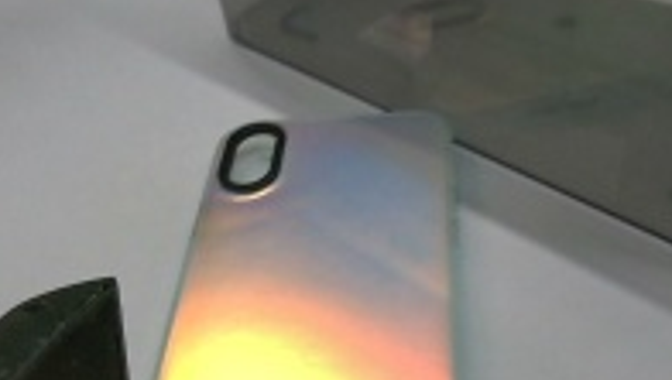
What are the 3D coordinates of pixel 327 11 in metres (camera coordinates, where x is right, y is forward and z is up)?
(-0.002, 0.246, 0.056)

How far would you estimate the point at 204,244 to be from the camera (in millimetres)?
213

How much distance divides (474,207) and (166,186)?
0.097 meters

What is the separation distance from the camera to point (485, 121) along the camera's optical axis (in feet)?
0.731

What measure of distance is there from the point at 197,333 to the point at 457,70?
0.105 m

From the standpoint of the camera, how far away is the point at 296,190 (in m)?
0.226

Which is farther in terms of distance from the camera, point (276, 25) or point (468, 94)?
point (276, 25)

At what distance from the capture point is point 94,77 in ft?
0.946

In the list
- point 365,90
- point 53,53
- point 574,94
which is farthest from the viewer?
point 53,53

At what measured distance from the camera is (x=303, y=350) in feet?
0.597

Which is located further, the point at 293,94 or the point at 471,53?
the point at 293,94

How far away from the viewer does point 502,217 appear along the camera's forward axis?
215mm

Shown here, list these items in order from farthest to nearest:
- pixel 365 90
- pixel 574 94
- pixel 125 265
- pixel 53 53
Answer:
pixel 53 53, pixel 365 90, pixel 125 265, pixel 574 94

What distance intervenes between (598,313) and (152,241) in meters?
0.128

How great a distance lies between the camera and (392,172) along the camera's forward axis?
22.9 cm

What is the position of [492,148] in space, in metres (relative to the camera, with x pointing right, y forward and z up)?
(0.048, 0.227, 0.012)

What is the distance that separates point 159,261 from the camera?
0.712ft

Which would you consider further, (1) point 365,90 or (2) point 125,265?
(1) point 365,90

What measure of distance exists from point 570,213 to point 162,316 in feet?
0.388

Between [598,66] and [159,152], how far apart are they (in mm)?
142

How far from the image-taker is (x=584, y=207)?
0.702 feet

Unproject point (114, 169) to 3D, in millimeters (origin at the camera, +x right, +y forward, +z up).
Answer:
(-71, 248, 6)

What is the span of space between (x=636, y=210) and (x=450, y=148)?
0.195 feet
